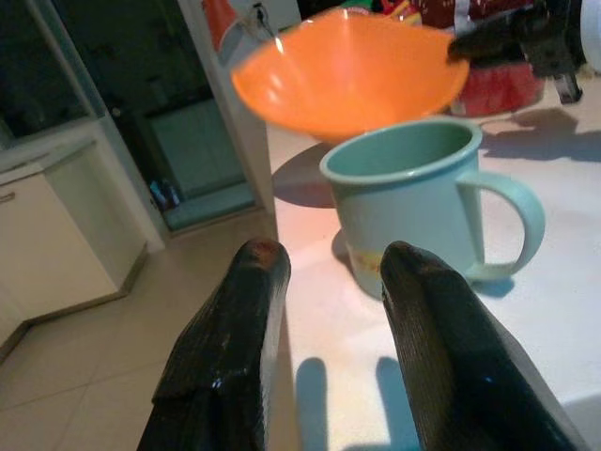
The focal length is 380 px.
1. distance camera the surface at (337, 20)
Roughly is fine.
41 cm
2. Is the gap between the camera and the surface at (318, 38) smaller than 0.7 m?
yes
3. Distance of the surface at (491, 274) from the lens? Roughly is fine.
19 cm
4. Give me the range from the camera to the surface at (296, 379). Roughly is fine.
19 cm
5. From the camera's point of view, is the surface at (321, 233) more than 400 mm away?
no
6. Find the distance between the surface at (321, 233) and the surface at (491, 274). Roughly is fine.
14 cm
